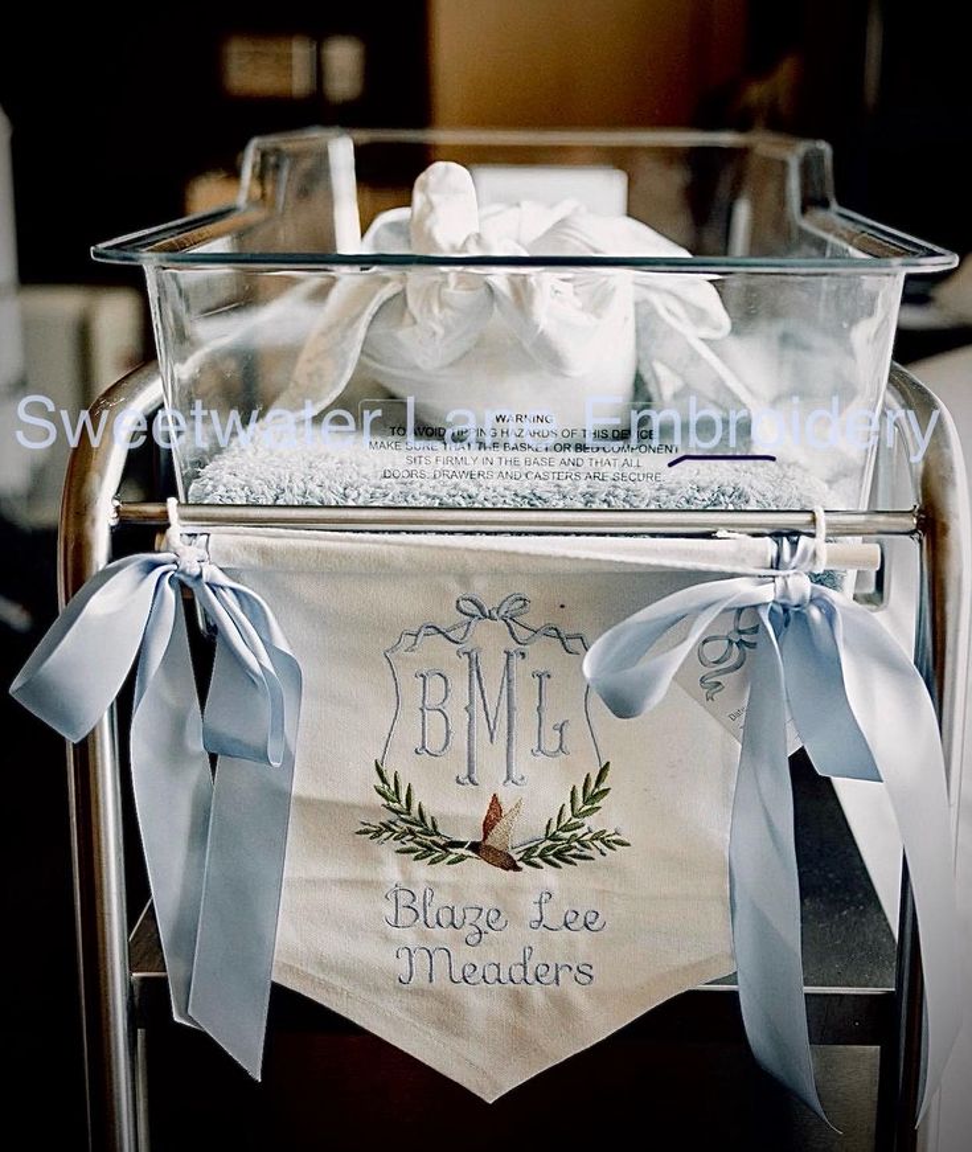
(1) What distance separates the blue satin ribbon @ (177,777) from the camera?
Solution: 108.3 cm.
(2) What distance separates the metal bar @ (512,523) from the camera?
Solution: 102.6 cm.
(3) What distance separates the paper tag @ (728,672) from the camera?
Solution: 107.1 cm.
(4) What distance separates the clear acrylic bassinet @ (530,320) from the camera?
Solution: 104.2 cm.
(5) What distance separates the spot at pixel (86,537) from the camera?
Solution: 105.4 cm.
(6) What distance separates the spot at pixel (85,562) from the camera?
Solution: 105.7 cm.
